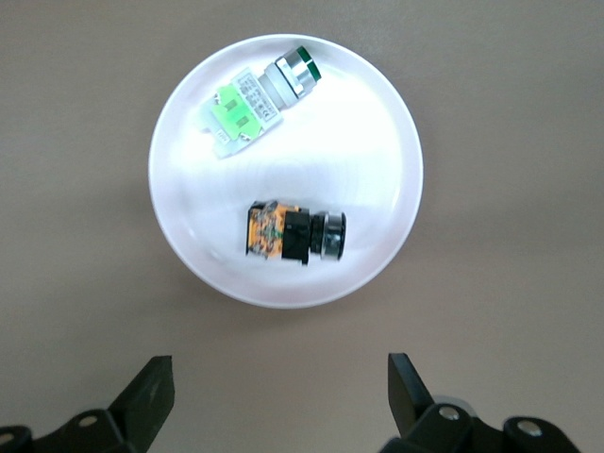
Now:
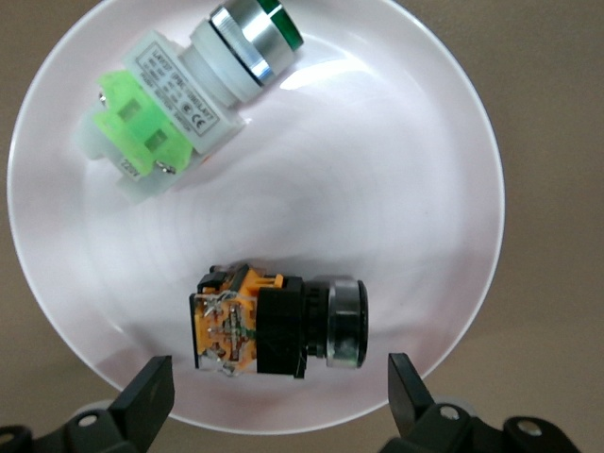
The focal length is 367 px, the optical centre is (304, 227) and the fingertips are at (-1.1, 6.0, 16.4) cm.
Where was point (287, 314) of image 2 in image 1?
[302, 224]
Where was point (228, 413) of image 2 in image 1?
[257, 292]
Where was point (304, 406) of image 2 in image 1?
[303, 291]
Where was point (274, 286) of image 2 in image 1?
[294, 210]
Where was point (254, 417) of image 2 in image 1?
[272, 295]
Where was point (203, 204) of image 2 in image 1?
[255, 163]
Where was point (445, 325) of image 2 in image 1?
[391, 237]
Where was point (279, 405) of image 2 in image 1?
[288, 290]
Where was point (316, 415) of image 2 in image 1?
[310, 295]
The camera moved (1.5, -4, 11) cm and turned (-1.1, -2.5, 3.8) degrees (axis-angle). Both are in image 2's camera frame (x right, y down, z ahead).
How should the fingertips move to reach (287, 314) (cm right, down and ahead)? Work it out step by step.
Match in image 1: (302, 224)
Lens distortion: small
With the camera's turn undone = (302, 224) rotated by (1.1, 2.5, -3.8) degrees = (318, 217)
Disparity in y = 217 - 314 = -97 px
Pixels from centre = 217 - 227 = -10 px
Depth = (focal length * move down - pixels from centre * move ahead) / disparity = (367 * (-4) - (-10) * 11) / (-97) = (-1468 - (-110)) / (-97) = -1358 / (-97) = 14.0 cm
Right of the camera = (x - centre x) * depth / focal length = (287 - 304) * 14.0 / 367 = -0.6 cm
Down from the camera = (y - centre y) * depth / focal length = (314 - 227) * 14.0 / 367 = 3.3 cm
From the fingertips = (right, down, depth) - fingertips = (-0.6, 3.3, 14.0) - (-1.1, 6.0, 16.4) = (0.5, -2.7, -2.4) cm
Would the fingertips close on that exact spot? no
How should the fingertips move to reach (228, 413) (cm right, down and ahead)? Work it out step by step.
Match in image 1: (257, 292)
Lens distortion: small
With the camera's turn undone = (257, 292) rotated by (1.1, 2.5, -3.8) degrees = (277, 287)
Disparity in y = 287 - 413 = -126 px
Pixels from centre = 287 - 227 = 60 px
Depth = (focal length * move down - pixels from centre * move ahead) / disparity = (367 * (-4) - 60 * 11) / (-126) = (-1468 - 660) / (-126) = -2128 / (-126) = 16.9 cm
Right of the camera = (x - centre x) * depth / focal length = (228 - 304) * 16.9 / 367 = -3.5 cm
Down from the camera = (y - centre y) * depth / focal length = (413 - 227) * 16.9 / 367 = 8.6 cm
From the fingertips = (right, down, depth) - fingertips = (-3.5, 8.6, 16.9) - (-1.1, 6.0, 16.4) = (-2.4, 2.6, 0.5) cm
Would the fingertips close on that exact spot? no
